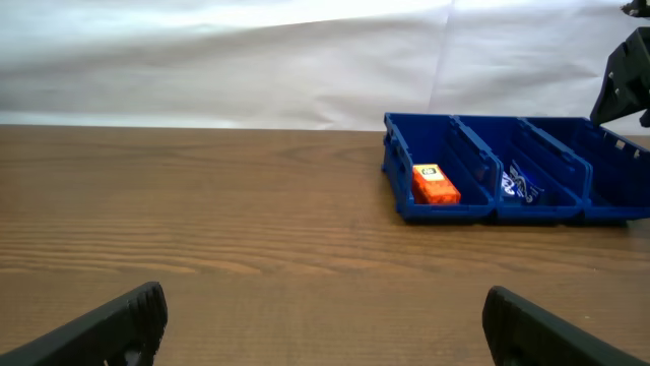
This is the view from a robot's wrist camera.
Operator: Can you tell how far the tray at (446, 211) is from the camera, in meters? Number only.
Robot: 0.364
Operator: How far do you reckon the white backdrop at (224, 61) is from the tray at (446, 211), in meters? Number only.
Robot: 0.416
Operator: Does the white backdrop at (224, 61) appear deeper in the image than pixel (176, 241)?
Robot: Yes
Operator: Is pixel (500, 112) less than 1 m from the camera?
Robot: Yes
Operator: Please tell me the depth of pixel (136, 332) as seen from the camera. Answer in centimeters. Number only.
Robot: 8.6
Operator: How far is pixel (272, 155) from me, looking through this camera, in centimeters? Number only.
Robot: 52.3
